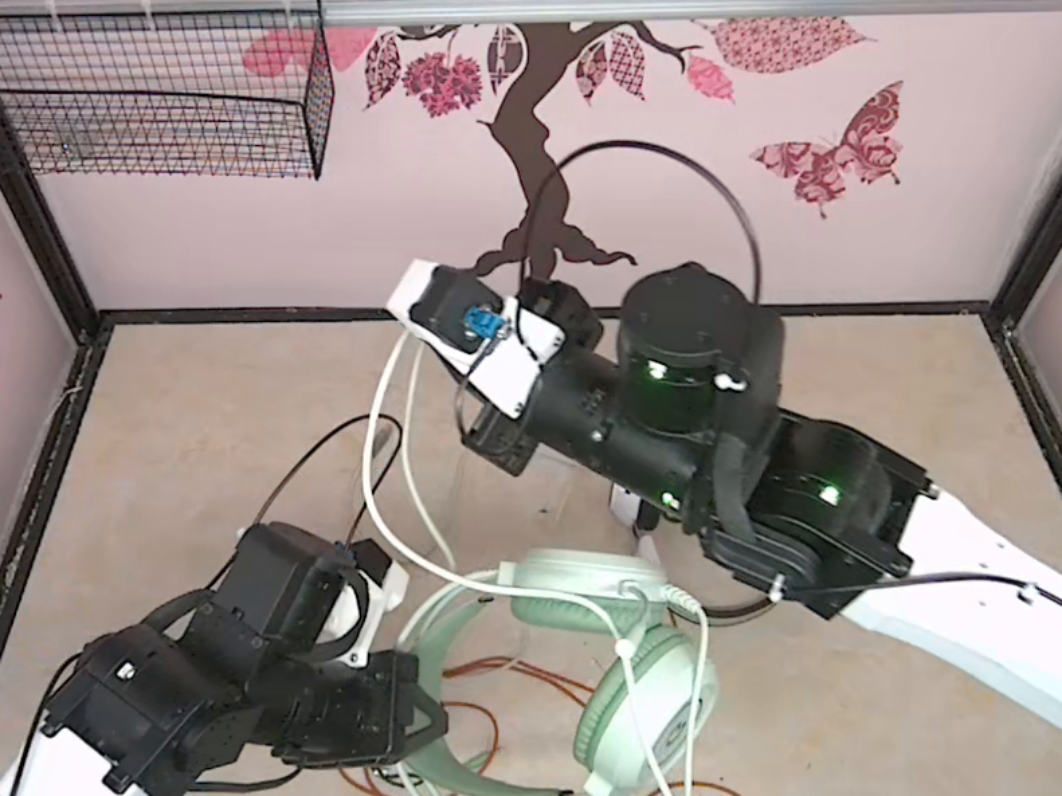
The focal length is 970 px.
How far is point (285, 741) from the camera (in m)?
0.583
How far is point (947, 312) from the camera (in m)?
1.262
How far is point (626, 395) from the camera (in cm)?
44.7
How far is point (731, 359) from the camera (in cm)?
40.4
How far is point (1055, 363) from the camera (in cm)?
121.4
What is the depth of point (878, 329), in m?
1.195
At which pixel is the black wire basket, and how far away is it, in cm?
(98, 71), 96.2 cm
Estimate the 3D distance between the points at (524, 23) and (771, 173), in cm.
34.9
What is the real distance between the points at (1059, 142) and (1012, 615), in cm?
88.7
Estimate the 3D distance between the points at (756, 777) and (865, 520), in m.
0.525
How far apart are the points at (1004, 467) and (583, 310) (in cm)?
77.3
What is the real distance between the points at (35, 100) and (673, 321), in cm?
110.3
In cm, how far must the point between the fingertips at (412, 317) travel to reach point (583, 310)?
10.9
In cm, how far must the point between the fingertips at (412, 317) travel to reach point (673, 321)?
20.5
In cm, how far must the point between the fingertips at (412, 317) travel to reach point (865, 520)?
28.0
